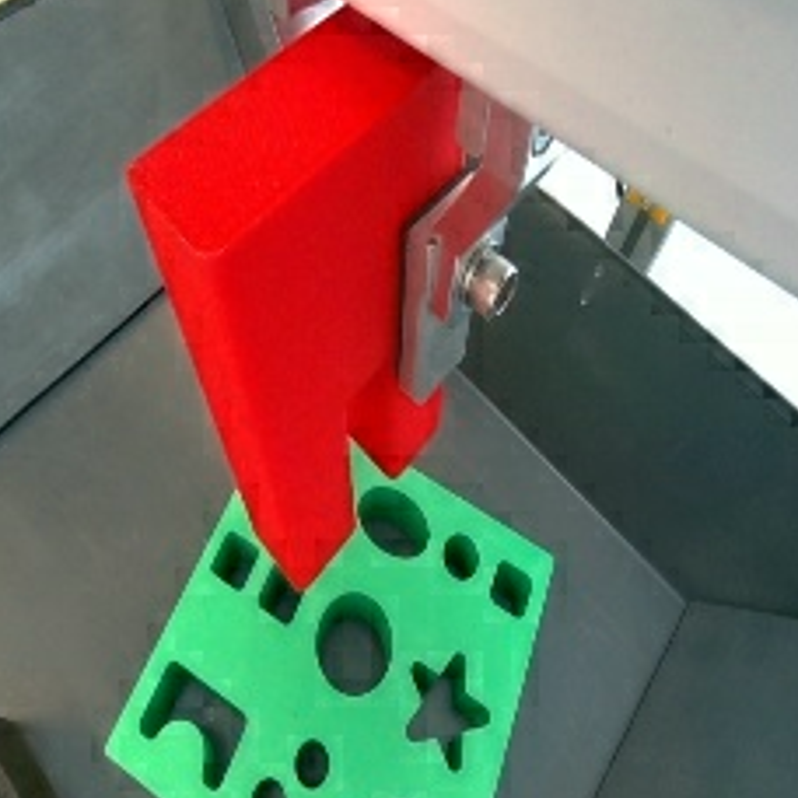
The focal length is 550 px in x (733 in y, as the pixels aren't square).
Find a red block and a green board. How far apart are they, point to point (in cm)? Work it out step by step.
Red block: at (274, 218), depth ≈ 9.6 cm
Green board: at (285, 726), depth ≈ 35.4 cm
Gap across the image ≈ 17.7 cm
Depth gap = 35.4 - 9.6 = 25.8 cm
Distance = √(gap across the image² + depth gap²) = √(17.7² + 25.8²) = 31.3 cm
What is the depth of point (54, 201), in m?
0.479
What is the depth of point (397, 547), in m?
0.448
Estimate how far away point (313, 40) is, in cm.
10.9
